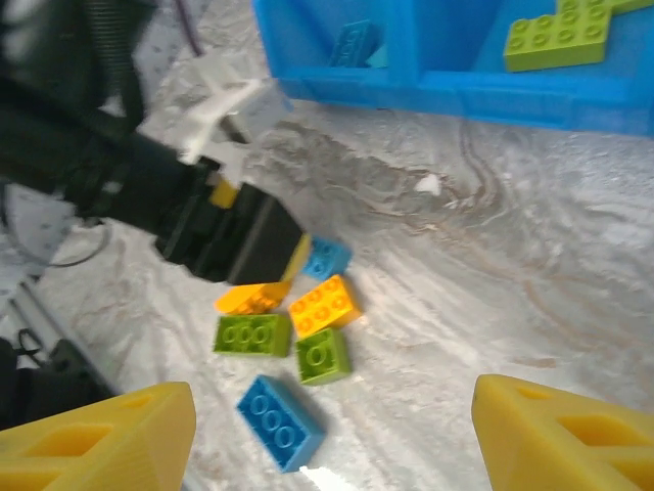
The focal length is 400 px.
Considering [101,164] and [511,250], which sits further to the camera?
[511,250]

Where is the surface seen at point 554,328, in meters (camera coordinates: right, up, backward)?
(0.133, -0.049, -0.233)

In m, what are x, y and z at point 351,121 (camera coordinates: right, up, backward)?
(0.022, 0.121, -0.386)

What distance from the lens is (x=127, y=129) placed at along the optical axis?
0.210m

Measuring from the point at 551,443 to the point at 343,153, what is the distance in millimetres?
333

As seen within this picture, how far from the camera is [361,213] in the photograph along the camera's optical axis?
1.108 feet

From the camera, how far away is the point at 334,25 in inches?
16.24

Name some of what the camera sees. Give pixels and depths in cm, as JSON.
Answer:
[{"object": "light blue brick", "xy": [353, 43], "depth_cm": 39.2}, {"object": "orange brick", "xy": [324, 305], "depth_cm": 29.9}]

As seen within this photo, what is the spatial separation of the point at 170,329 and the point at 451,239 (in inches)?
11.40

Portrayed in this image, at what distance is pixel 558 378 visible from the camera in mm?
223

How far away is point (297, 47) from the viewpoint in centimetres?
38.5

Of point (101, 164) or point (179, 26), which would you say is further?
point (179, 26)

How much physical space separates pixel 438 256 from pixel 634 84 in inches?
5.77

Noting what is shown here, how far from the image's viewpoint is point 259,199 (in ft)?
0.773

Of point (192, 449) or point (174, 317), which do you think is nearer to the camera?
point (192, 449)

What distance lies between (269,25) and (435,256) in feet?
0.827

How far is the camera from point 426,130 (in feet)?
1.101

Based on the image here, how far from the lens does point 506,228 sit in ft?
0.887
